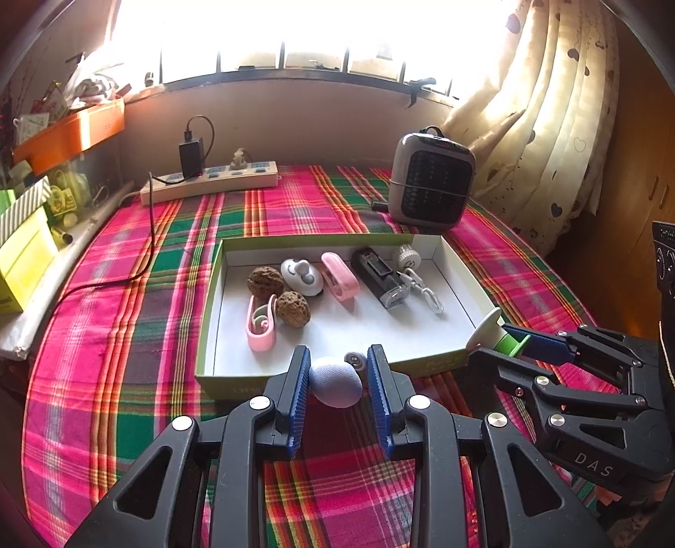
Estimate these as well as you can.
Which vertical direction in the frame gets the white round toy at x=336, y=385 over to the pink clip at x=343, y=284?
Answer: up
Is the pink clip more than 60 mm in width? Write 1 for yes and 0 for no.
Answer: 0
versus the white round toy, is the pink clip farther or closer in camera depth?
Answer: farther
